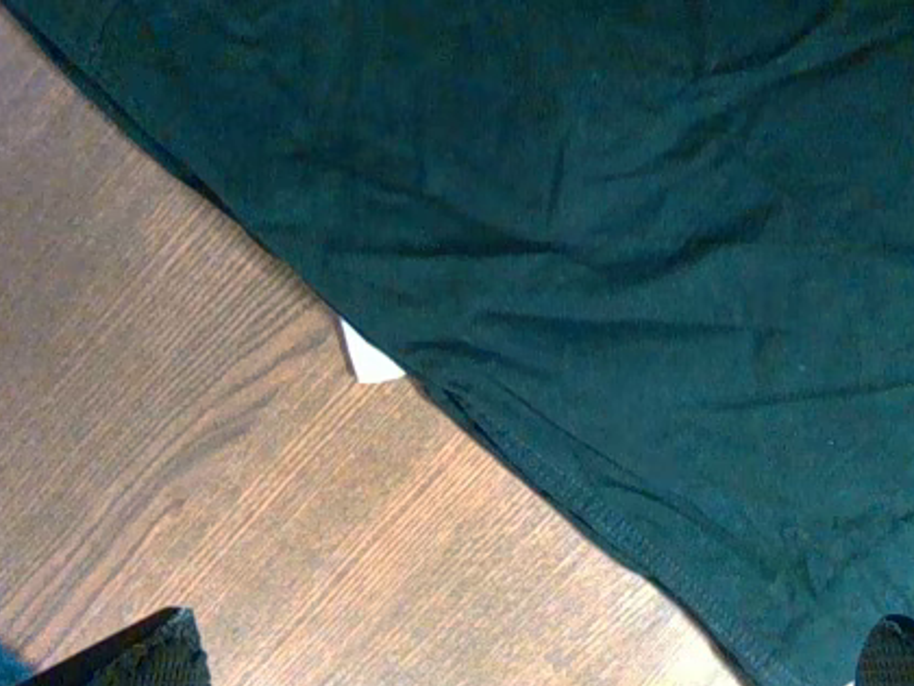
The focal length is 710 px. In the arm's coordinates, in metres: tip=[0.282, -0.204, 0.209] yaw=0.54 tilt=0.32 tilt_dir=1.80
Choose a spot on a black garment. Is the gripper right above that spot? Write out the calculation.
Black garment: at (782, 253)
Spot straight below the gripper: (483, 410)
Gap right in the picture ≈ 0.129 m
Gap up in the picture ≈ 0.067 m
Picture right, in the arm's axes = (cos(yaw), sin(yaw)) = (cos(0.54), sin(0.54)) = (0.858, 0.514)
Picture up, in the arm's axes = (-sin(yaw), cos(yaw)) = (-0.514, 0.858)
Move = gap right * picture right + gap up * picture up = 0.129 * (0.858, 0.514) + 0.067 * (-0.514, 0.858) = (0.076, 0.124) m
New position = tip + move = (0.282, -0.204) + (0.076, 0.124) = (0.358, -0.080) m
Length of the move = sqrt(0.076^2 + 0.124^2) = 0.145 m
Lined up (within 0.02 m)? 0.145 >= 0.02, so no
